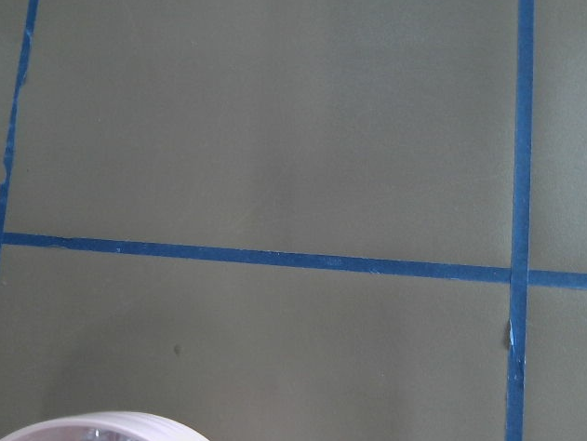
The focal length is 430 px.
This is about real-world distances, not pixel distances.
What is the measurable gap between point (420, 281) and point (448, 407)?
83 mm

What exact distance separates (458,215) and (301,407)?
171mm

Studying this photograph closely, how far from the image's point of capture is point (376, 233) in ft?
0.988

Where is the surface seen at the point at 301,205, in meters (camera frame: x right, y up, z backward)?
(0.006, 0.011, -0.313)

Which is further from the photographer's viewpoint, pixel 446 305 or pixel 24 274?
pixel 24 274

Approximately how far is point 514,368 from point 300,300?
0.146 meters

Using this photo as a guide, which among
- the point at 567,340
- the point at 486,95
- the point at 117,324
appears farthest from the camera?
the point at 117,324

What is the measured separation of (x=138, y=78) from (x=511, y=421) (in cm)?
36.8

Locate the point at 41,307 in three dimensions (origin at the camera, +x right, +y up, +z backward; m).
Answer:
(-0.201, -0.070, -0.345)

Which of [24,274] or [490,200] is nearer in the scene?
[490,200]

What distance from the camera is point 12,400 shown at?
13.41 inches

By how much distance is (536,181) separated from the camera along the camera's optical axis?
0.935 feet

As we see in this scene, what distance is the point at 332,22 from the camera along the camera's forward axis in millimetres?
323

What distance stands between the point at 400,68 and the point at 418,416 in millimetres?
241

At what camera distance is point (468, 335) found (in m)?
0.283

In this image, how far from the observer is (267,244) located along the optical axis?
1.034 feet

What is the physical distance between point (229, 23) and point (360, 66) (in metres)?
0.111

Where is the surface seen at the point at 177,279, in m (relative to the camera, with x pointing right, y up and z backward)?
(-0.088, -0.045, -0.326)

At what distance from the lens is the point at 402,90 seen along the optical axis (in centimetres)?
30.8

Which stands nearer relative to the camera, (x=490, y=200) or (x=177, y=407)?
(x=490, y=200)

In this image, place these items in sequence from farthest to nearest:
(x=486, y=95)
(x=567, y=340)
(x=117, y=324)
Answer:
(x=117, y=324) > (x=486, y=95) > (x=567, y=340)

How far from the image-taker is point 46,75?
36.7 cm

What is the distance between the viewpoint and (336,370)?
0.297m
